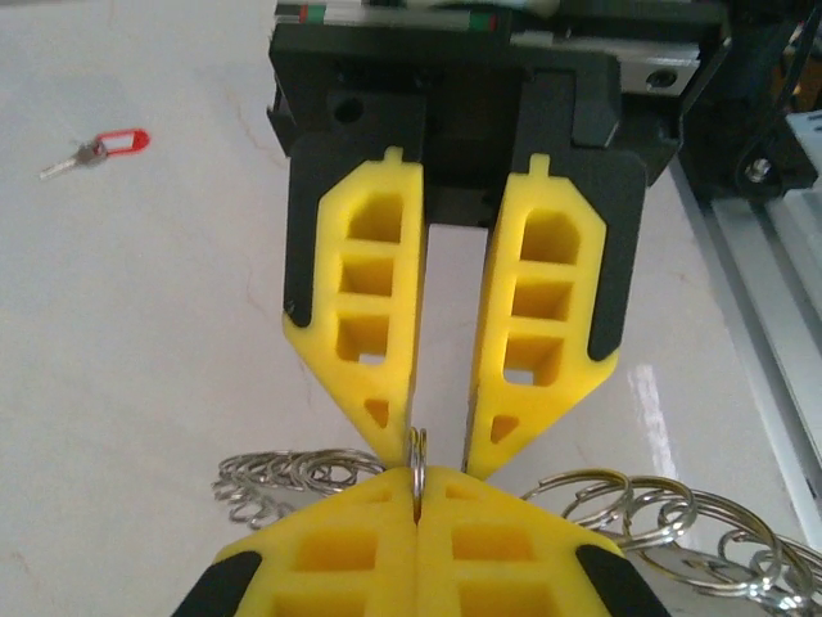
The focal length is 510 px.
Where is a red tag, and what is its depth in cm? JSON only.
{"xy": [121, 142], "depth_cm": 40.1}
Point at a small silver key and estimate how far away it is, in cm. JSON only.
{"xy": [93, 153], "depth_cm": 39.5}
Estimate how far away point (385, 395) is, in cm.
10.0
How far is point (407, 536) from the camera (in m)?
0.067
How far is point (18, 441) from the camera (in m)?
0.265
